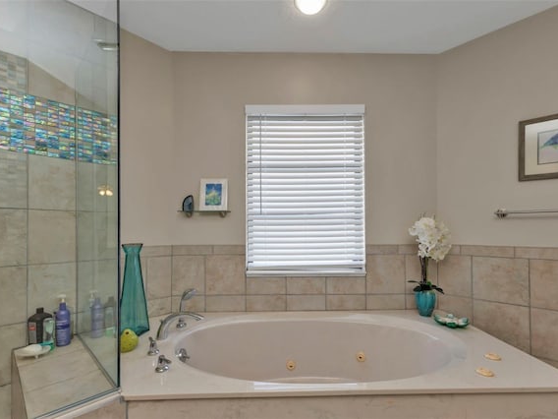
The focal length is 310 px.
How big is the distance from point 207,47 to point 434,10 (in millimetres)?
1418

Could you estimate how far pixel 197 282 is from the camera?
7.02 feet

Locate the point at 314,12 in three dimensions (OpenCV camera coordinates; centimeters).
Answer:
(19, -104, 163)

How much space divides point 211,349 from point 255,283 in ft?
1.62

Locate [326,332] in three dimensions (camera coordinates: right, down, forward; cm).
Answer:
(31, 79, 195)

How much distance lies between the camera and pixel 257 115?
217 cm

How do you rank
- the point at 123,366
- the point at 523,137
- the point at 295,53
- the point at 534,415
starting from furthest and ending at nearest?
the point at 295,53, the point at 523,137, the point at 123,366, the point at 534,415

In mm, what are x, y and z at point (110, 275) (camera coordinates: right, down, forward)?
(-745, 294, 1383)

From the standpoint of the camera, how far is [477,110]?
1974 mm

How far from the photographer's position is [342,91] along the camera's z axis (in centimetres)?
217

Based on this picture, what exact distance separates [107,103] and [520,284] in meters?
2.40

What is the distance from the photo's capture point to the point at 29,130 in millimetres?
1500

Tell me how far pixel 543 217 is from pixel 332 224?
120 cm

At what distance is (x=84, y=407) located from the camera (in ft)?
3.69

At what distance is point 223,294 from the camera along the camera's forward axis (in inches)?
84.1

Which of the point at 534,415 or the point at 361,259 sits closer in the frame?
the point at 534,415

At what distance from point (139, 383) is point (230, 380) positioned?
0.36m

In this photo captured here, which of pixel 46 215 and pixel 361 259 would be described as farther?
pixel 361 259

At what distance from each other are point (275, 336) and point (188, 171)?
49.3 inches

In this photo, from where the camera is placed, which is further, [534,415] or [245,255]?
[245,255]

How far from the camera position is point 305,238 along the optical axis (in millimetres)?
2166

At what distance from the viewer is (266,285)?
2.14 m

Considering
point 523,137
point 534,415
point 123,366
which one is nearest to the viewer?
point 534,415
